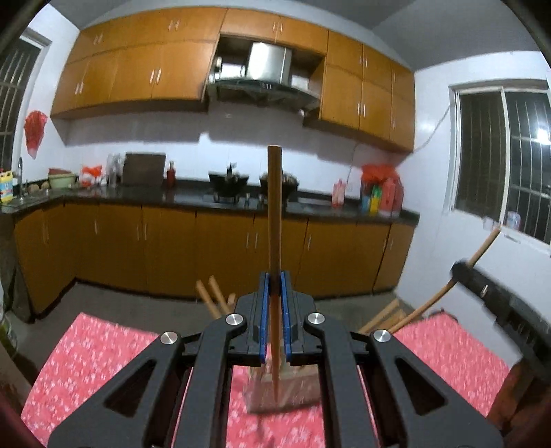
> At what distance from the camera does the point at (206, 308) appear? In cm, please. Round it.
144cm
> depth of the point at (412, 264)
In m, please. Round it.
1.78m
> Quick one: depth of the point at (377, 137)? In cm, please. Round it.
170cm
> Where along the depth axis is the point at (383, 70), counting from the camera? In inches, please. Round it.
59in
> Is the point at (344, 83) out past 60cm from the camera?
yes
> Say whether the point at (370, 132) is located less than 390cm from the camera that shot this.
yes
